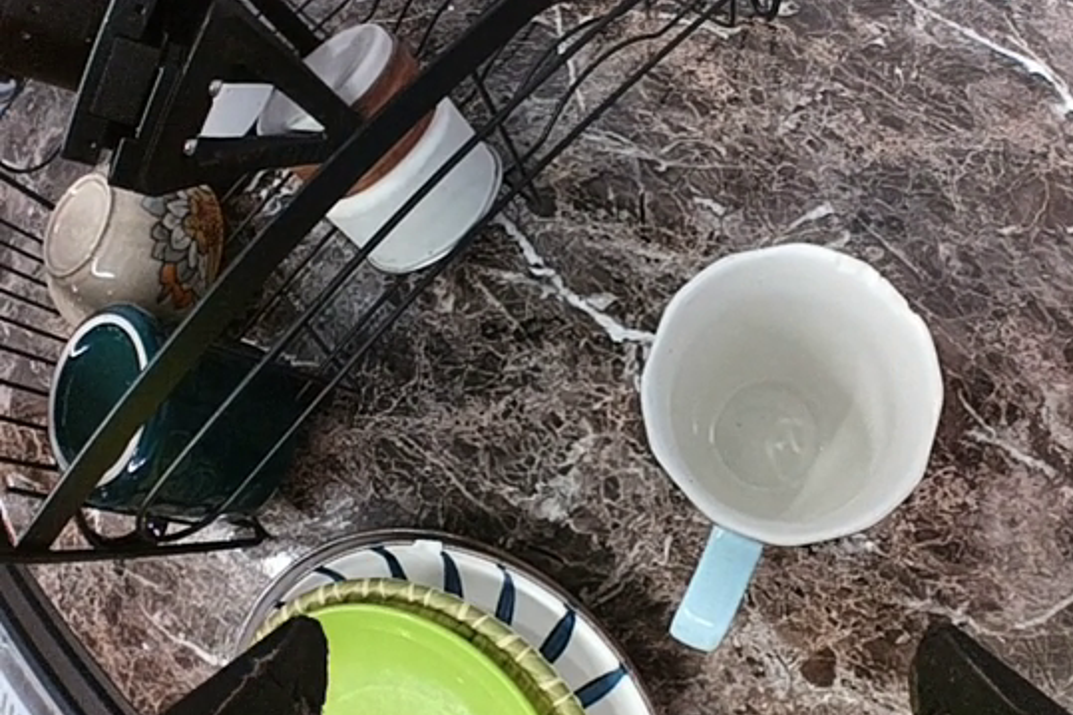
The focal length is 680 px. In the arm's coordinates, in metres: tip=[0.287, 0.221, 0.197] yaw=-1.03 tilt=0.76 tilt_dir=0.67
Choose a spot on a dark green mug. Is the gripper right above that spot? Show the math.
Dark green mug: at (116, 341)
Where the gripper would land: (679, 583)
Offset right in the picture ≈ -0.209 m
Offset up in the picture ≈ 0.081 m
Picture right, in the arm's axes = (cos(yaw), sin(yaw)) = (cos(-1.03), sin(-1.03)) = (0.515, -0.857)
Picture up, in the arm's axes = (-sin(yaw), cos(yaw)) = (0.857, 0.515)
Move = offset right · picture right + offset up · picture up = -0.209 · (0.515, -0.857) + 0.081 · (0.857, 0.515) = (-0.038, 0.221) m
Target = tip + move = (0.287, 0.221) + (-0.038, 0.221) = (0.249, 0.442) m
Distance to move = √((-0.038)² + 0.221²) = 0.224 m
Lined up (within 0.02 m)? 0.224 ≥ 0.02, so no
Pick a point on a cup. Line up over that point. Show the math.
Cup: at (759, 461)
Where the gripper would land: (679, 583)
Offset right in the picture ≈ 0.034 m
Offset up in the picture ≈ 0.049 m
Picture right, in the arm's axes = (cos(yaw), sin(yaw)) = (cos(-1.03), sin(-1.03)) = (0.515, -0.857)
Picture up, in the arm's axes = (-sin(yaw), cos(yaw)) = (0.857, 0.515)
Move = offset right · picture right + offset up · picture up = 0.034 · (0.515, -0.857) + 0.049 · (0.857, 0.515) = (0.060, -0.004) m
Target = tip + move = (0.287, 0.221) + (0.060, -0.004) = (0.347, 0.217) m
Distance to move = √(0.060² + (-0.004)²) = 0.060 m
Lined up already (within 0.02 m)? 0.060 ≥ 0.02, so no
